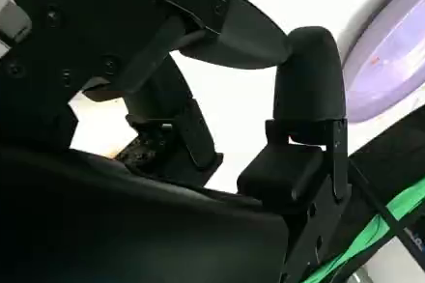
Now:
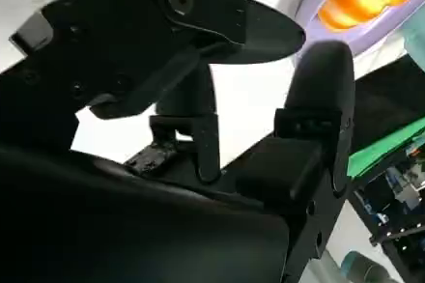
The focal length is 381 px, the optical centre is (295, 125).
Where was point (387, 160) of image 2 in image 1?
out of view
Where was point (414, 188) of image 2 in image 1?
out of view
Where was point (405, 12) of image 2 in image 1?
out of view
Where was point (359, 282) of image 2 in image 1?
out of view
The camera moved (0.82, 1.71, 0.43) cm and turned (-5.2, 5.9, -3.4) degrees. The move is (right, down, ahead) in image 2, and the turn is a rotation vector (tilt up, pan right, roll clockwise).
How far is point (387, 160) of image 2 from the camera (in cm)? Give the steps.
Match in image 1: out of view, so can't triangulate
Estimated depth ≈ 130.0 cm
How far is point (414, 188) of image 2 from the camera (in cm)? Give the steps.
Match in image 1: out of view, so can't triangulate
Estimated depth ≈ 459.7 cm
